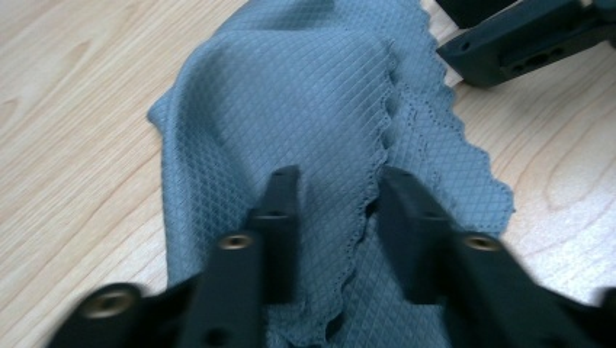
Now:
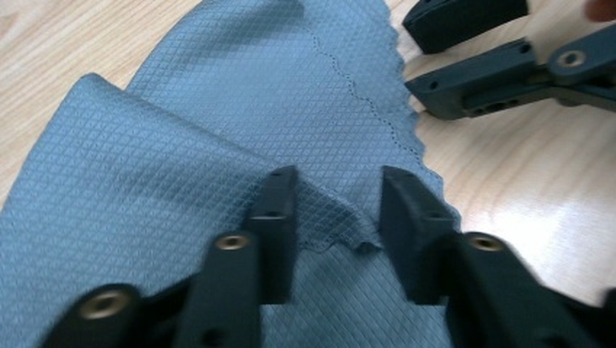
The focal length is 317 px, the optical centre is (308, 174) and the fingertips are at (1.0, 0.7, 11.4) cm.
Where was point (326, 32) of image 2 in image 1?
[356, 23]
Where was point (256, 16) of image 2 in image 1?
[289, 14]
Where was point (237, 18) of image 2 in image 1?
[271, 17]
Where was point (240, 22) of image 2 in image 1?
[274, 21]
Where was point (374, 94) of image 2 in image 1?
[407, 77]
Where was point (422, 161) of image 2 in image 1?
[464, 137]
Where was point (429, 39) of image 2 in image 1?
[463, 10]
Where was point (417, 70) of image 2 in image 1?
[449, 38]
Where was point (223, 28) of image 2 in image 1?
[258, 29]
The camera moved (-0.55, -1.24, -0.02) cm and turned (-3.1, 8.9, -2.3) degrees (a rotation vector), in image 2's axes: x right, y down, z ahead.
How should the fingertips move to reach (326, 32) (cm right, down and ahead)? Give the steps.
Same point in image 1: (356, 23)
Lens distortion: small
Without the rotation = (356, 23) rotated by (3.1, -8.9, 2.3) degrees = (313, 5)
Disparity in y = 5 - 32 = -27 px
Pixels from centre = 5 - 174 = -169 px
Depth = (focal length * move down - pixels from centre * move ahead) / disparity = (317 * (-1.24) - (-169) * (-0.02)) / (-27) = (-393.08 - 3.38) / (-27) = -396.46 / (-27) = 14.7 cm
Right of the camera = (x - centre x) * depth / focal length = (326 - 308) * 14.7 / 317 = 0.8 cm
Down from the camera = (y - centre y) * depth / focal length = (32 - 174) * 14.7 / 317 = -6.6 cm
Offset = (right, down, depth) - fingertips = (0.8, -6.6, 14.7) - (1.0, 0.7, 11.4) = (-0.2, -7.3, 3.3) cm
If I closed now, would that point be between the fingertips? no
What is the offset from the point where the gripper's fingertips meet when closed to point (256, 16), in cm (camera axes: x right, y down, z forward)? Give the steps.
Same point in image 1: (289, 14)
Lens distortion: small
Without the rotation = (289, 14) rotated by (3.1, -8.9, 2.3) degrees = (245, -13)
Disparity in y = -13 - 16 = -29 px
Pixels from centre = -13 - 174 = -187 px
Depth = (focal length * move down - pixels from centre * move ahead) / disparity = (317 * (-1.24) - (-187) * (-0.02)) / (-29) = (-393.08 - 3.74) / (-29) = -396.82 / (-29) = 13.7 cm
Right of the camera = (x - centre x) * depth / focal length = (256 - 308) * 13.7 / 317 = -2.2 cm
Down from the camera = (y - centre y) * depth / focal length = (16 - 174) * 13.7 / 317 = -6.8 cm
Offset = (right, down, depth) - fingertips = (-2.2, -6.8, 13.7) - (1.0, 0.7, 11.4) = (-3.2, -7.5, 2.3) cm
If I closed now, would that point be between the fingertips? no
